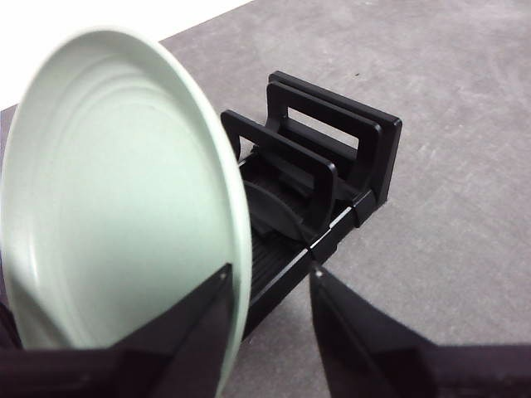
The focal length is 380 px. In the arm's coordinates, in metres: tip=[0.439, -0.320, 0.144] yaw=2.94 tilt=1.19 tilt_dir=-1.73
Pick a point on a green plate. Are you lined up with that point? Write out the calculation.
Green plate: at (117, 200)
Spot straight below the gripper: below the image
Offset right in the image: about -0.081 m
Offset up in the image: about 0.064 m
Image right, in the arm's axes = (cos(yaw), sin(yaw)) = (cos(2.94), sin(2.94)) = (-0.980, 0.200)
Image up, in the arm's axes = (-sin(yaw), cos(yaw)) = (-0.200, -0.980)
Move = offset right * image right + offset up * image up = -0.081 * (-0.980, 0.200) + 0.064 * (-0.200, -0.980) = (0.067, -0.079) m
Goal = tip + move = (0.439, -0.320) + (0.067, -0.079) = (0.506, -0.399) m
Distance to move = sqrt(0.067^2 + (-0.079)^2) = 0.104 m
Lined up (within 0.02 m)? 0.104 >= 0.02, so no
